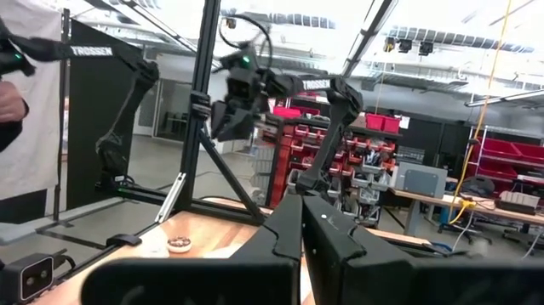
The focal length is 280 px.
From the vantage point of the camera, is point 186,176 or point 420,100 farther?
point 420,100

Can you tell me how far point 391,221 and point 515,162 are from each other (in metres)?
1.57

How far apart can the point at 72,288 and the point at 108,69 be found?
2.64 metres

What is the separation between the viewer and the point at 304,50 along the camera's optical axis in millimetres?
4458

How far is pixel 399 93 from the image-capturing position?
14.703ft

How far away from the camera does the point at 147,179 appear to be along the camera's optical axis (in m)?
3.30

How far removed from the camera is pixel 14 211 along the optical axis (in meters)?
2.06

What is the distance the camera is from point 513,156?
3.17 m

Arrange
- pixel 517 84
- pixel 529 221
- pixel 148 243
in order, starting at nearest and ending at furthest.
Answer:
pixel 148 243
pixel 529 221
pixel 517 84

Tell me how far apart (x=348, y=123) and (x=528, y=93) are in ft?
16.07

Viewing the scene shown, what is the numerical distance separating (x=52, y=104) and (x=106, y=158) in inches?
72.43

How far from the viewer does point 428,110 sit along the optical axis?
438.3 cm

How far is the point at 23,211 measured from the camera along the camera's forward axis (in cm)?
212.2

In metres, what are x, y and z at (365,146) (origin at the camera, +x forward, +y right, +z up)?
(2.207, 0.754, 0.047)

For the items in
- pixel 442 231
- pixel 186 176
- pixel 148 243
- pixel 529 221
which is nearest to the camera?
pixel 148 243

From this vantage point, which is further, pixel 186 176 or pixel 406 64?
pixel 406 64

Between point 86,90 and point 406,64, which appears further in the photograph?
point 406,64

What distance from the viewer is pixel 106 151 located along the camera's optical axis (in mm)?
763

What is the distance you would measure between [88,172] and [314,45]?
350.3 cm

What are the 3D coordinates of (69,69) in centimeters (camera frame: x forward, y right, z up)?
(217.2, -160.3, 65.9)

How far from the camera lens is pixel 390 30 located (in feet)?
11.69

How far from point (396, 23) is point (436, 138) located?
1.59 meters

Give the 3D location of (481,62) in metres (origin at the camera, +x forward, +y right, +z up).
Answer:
(3.880, 2.994, 1.289)
